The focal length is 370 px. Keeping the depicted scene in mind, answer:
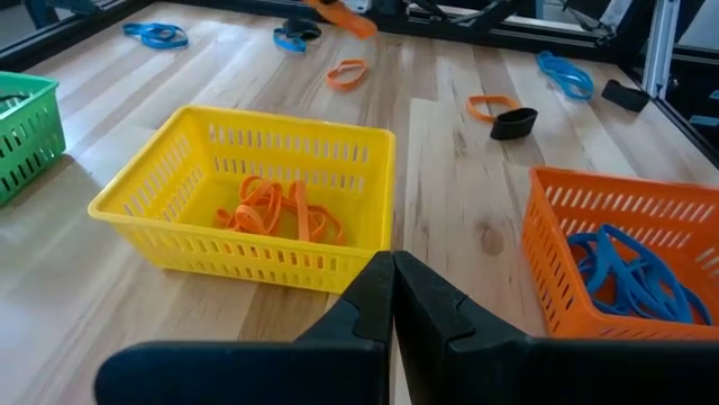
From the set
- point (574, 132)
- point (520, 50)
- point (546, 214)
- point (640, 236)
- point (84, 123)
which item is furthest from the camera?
point (520, 50)

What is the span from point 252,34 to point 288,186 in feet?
1.10

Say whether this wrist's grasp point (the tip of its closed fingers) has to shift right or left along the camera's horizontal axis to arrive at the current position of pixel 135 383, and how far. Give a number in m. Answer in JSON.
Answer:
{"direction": "left", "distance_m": 0.032}

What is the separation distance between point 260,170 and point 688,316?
0.954 ft

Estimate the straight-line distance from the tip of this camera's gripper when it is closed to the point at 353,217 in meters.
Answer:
0.16

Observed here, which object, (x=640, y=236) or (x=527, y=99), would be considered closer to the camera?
(x=640, y=236)

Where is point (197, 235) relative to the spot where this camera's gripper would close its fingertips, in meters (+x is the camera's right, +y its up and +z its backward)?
(-0.091, 0.004, -0.069)

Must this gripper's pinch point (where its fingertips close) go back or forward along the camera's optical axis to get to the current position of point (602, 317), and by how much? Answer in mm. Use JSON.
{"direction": "forward", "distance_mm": 54}

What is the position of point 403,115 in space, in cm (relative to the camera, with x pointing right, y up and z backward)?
(4.4, 9.5, -38.4)

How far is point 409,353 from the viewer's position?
0.08m

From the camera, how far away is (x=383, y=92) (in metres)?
0.42

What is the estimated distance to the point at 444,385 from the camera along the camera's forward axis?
6.1cm

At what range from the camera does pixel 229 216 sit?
0.827 feet

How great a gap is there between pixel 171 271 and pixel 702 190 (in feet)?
1.14

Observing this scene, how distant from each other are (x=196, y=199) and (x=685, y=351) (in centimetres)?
27.4

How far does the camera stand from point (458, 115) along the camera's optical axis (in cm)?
39.6

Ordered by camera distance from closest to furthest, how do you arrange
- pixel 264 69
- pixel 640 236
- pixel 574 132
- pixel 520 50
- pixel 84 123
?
pixel 640 236 < pixel 84 123 < pixel 574 132 < pixel 264 69 < pixel 520 50

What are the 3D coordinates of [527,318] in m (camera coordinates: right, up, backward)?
(0.102, -0.070, -0.222)

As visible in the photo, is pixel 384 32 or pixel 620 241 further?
pixel 384 32

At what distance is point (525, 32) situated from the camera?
22.08 inches

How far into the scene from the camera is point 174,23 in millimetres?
509

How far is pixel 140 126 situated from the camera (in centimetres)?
32.8

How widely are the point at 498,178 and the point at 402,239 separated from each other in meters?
0.12

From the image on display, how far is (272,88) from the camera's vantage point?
401mm

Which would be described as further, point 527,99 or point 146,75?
point 527,99

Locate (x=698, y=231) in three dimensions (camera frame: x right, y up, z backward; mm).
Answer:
(239, -18, -255)

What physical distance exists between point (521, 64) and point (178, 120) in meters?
0.47
